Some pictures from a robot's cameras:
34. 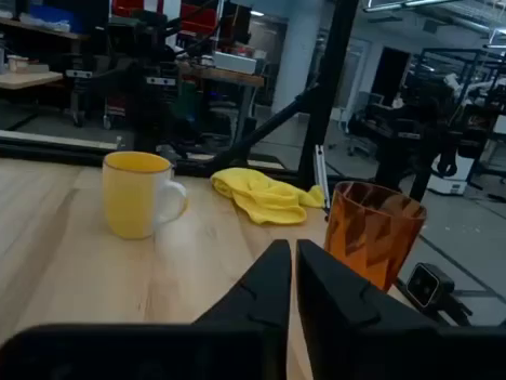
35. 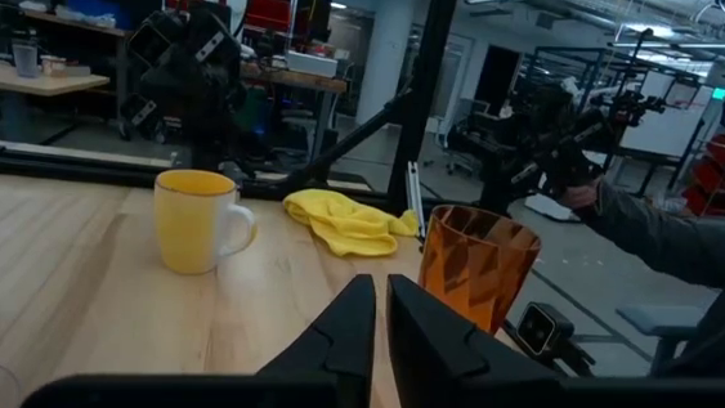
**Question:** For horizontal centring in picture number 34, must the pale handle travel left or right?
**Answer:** Right

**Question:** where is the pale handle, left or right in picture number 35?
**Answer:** Left

